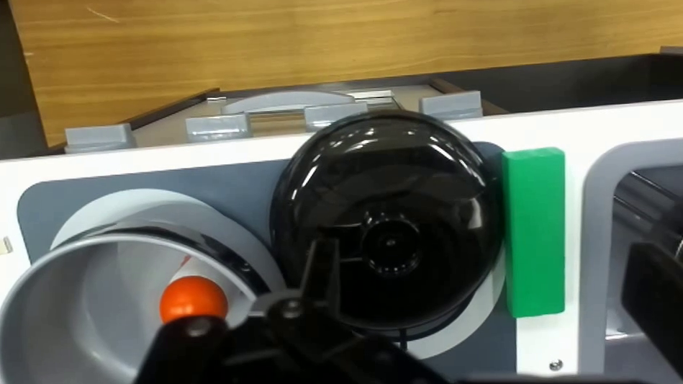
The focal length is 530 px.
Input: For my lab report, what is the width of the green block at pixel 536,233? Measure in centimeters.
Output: 3.0cm
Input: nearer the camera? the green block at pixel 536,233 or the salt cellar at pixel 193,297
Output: It looks like the salt cellar is nearer.
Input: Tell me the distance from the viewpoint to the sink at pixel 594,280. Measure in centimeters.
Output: The depth is 29.9cm.
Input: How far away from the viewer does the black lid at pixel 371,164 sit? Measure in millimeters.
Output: Approximately 261mm.
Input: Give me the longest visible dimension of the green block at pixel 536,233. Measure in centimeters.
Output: 9.1cm.
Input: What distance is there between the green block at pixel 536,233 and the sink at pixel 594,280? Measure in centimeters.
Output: Close to 5.5cm.
